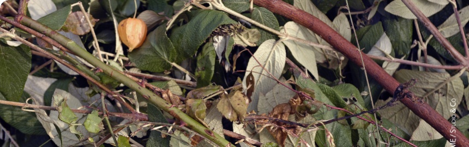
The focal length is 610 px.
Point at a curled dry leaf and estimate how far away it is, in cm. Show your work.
Pixel: (79, 23)
Endpoints: (65, 23), (95, 23)
Apparent span = 95 - 65 = 30 px
Actual span ~ 4.5 cm
Distance = focal length * actual span / apparent span = 610 * 4.5 / 30 = 91.5 cm
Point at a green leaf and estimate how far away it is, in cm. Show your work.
Pixel: (422, 90)
Endpoints: (382, 115), (460, 80)
Apparent span = sqrt((460 - 382)**2 + (115 - 80)**2) = 85 px
Actual span ~ 12.5 cm
Distance = focal length * actual span / apparent span = 610 * 12.5 / 85 = 89.7 cm
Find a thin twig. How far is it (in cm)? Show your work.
Pixel: (417, 63)
Endpoints: (368, 55), (461, 68)
Apparent span = sqrt((461 - 368)**2 + (68 - 55)**2) = 94 px
Actual span ~ 13.5 cm
Distance = focal length * actual span / apparent span = 610 * 13.5 / 94 = 87.6 cm
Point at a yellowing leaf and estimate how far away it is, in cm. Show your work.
Pixel: (271, 64)
Endpoints: (249, 110), (275, 41)
Apparent span = sqrt((275 - 249)**2 + (110 - 41)**2) = 74 px
Actual span ~ 10.6 cm
Distance = focal length * actual span / apparent span = 610 * 10.6 / 74 = 87.4 cm
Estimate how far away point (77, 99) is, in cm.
89.3
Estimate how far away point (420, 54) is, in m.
0.92
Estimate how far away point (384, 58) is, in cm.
87.9
